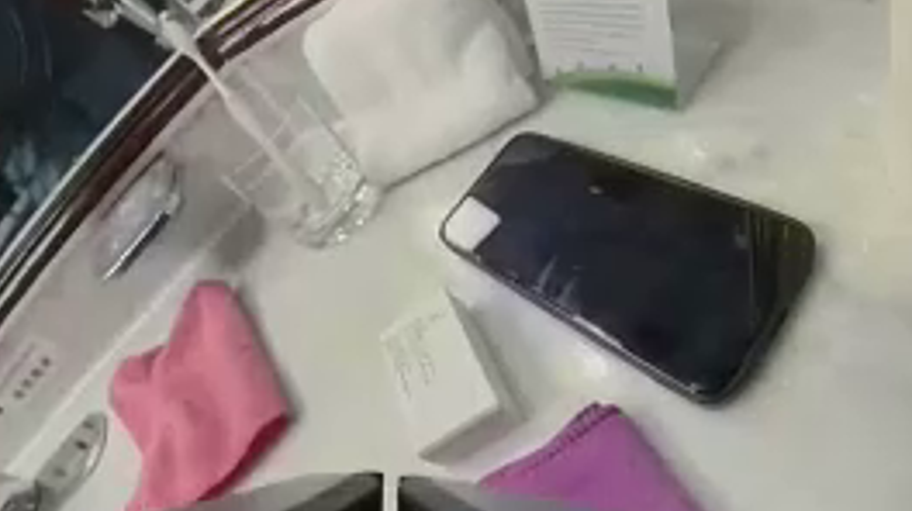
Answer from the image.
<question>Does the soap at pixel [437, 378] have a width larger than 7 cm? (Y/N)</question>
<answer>N</answer>
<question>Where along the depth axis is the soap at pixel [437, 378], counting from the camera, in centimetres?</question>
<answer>21.5</answer>
